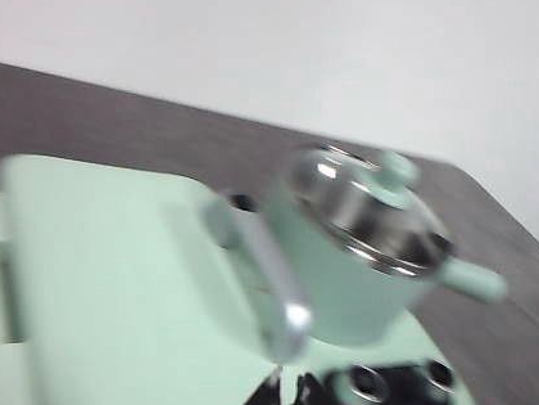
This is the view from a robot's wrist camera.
The longest measurement of the lid near (358, 201) is around 0.144 meters.
The z-distance from the camera to the lid near (358, 201) is 0.449 meters.
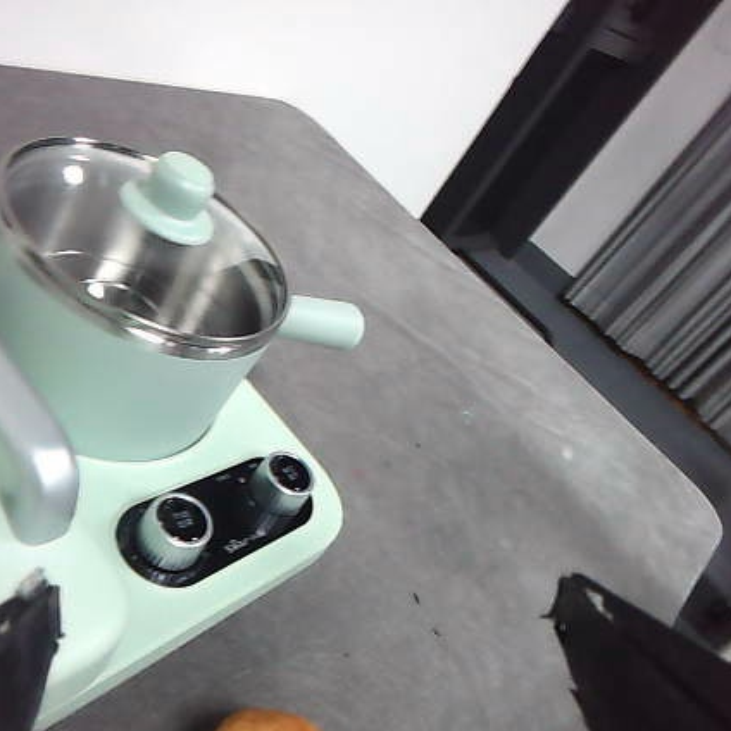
The z-distance from the camera to the lid is 0.387 meters.
